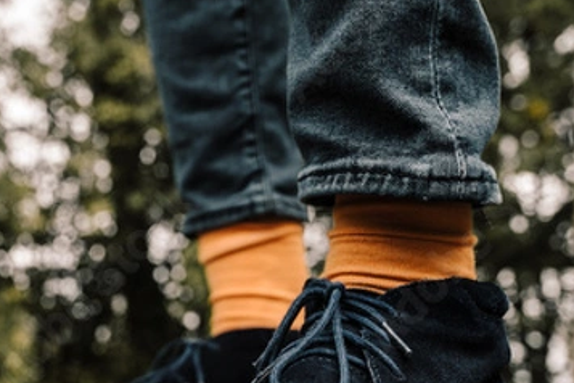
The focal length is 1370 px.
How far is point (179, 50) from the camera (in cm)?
122.6
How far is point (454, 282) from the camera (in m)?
0.905
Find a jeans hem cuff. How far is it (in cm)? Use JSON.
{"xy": [397, 187], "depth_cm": 87.4}
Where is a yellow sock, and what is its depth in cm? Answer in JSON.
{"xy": [399, 242], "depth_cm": 91.5}
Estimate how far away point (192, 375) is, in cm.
116.9
